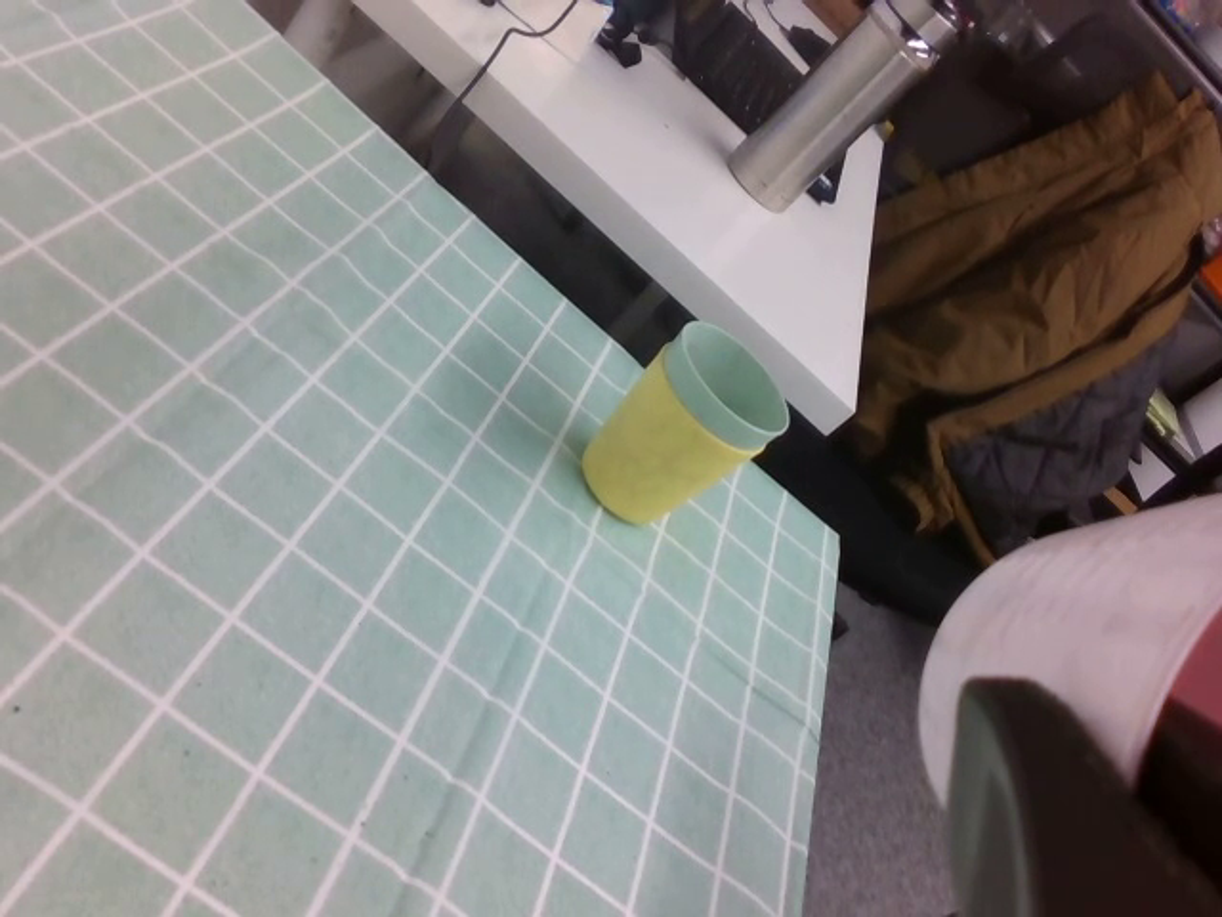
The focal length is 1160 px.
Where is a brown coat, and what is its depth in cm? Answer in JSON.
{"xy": [1024, 272], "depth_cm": 165.8}
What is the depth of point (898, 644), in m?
2.295
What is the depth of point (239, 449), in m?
0.485
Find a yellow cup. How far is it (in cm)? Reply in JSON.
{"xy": [652, 457], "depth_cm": 60.6}
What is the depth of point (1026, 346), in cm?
161.2
